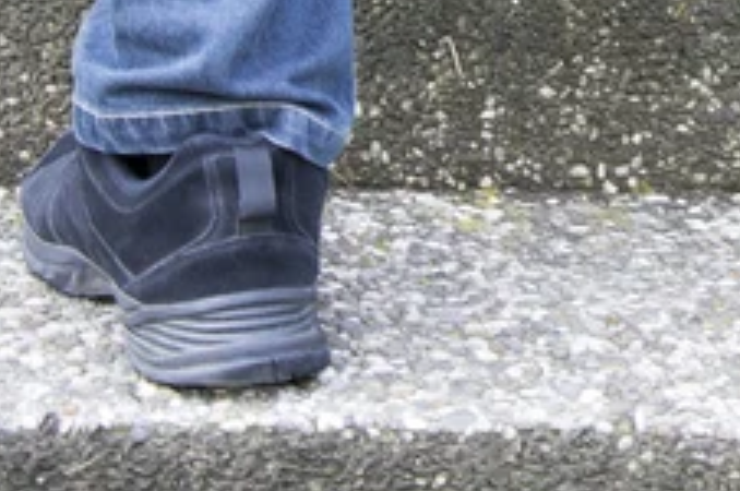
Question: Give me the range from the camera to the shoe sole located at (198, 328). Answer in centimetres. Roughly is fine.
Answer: 125 centimetres.

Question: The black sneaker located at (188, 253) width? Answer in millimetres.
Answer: 113 millimetres.

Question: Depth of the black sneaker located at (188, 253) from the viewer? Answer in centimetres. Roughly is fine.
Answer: 125 centimetres.

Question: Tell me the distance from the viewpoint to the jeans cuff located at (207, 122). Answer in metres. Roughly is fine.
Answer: 1.25 metres.

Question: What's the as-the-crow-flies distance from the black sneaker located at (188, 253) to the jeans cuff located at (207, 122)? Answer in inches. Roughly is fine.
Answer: 2 inches.

